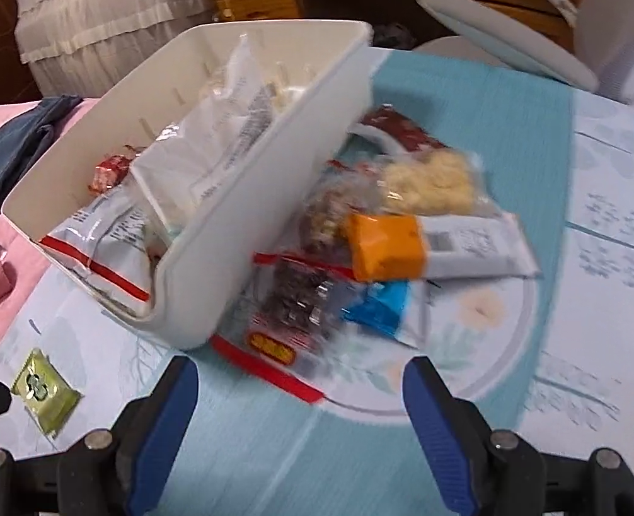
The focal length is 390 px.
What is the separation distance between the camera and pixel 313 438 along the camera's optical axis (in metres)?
0.210

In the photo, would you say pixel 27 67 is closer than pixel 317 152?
No

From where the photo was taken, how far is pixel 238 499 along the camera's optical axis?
195 millimetres

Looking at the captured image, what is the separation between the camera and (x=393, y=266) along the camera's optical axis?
0.741 ft

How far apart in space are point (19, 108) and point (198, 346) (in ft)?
4.803

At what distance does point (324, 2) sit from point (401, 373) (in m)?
1.307

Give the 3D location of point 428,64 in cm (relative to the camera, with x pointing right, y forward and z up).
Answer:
(13.3, 40.1, 22.7)

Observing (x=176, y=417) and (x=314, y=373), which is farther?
(x=314, y=373)

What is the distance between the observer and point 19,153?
0.717 metres

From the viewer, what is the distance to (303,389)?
0.750ft

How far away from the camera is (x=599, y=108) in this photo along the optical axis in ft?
1.044

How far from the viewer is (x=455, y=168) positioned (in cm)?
26.4

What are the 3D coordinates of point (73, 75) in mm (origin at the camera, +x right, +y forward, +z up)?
(-1245, 1539, 951)

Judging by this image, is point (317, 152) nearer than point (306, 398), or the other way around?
point (306, 398)

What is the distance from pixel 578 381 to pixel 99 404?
1.100ft

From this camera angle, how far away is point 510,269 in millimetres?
241

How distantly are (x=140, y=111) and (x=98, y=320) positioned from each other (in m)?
0.242

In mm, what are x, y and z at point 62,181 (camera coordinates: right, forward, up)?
(-260, 327, 79)

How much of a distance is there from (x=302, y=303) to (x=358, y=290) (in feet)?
0.119

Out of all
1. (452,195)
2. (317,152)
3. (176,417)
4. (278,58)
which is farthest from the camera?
(278,58)

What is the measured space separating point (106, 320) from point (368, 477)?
237 millimetres

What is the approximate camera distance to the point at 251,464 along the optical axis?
0.206 metres

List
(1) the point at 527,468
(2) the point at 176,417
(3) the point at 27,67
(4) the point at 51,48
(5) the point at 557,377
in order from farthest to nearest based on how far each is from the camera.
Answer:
(3) the point at 27,67 → (4) the point at 51,48 → (5) the point at 557,377 → (2) the point at 176,417 → (1) the point at 527,468
